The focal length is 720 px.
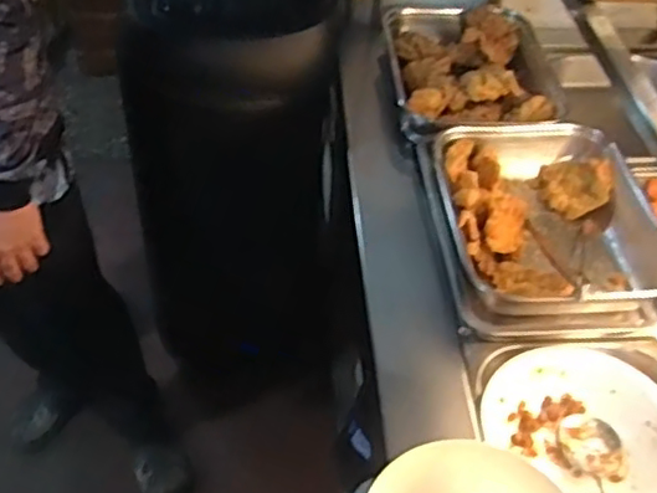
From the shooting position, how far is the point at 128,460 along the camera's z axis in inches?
62.26

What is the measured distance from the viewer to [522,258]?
962 millimetres

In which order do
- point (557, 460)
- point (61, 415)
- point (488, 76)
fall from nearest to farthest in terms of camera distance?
1. point (557, 460)
2. point (488, 76)
3. point (61, 415)

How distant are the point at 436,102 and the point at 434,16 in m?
0.262

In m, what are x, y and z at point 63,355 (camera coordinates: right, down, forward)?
(-0.524, 0.217, 1.404)

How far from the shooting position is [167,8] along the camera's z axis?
4.019 feet

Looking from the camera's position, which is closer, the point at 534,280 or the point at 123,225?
the point at 534,280

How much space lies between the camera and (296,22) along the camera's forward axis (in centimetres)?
119.4

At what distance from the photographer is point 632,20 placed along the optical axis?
1467 millimetres

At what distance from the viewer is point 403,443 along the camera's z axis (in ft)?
2.495

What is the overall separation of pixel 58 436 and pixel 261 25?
1.031m

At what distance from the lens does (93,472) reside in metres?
1.580

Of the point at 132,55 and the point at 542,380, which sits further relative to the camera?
the point at 132,55

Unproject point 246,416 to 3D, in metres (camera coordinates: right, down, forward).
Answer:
(-0.181, 0.376, 1.567)

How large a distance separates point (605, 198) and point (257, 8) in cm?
62.7

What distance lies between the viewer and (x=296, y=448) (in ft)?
4.923

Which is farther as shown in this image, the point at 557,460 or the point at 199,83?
the point at 199,83

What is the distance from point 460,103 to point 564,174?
0.646 feet

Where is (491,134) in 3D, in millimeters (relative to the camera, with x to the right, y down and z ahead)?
(239, -163, 1073)

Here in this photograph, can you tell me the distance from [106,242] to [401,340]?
1.094 meters

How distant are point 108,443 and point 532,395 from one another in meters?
1.079

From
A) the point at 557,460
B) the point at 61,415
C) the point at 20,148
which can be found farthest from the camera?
the point at 61,415

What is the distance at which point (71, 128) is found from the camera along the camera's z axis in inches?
103.63
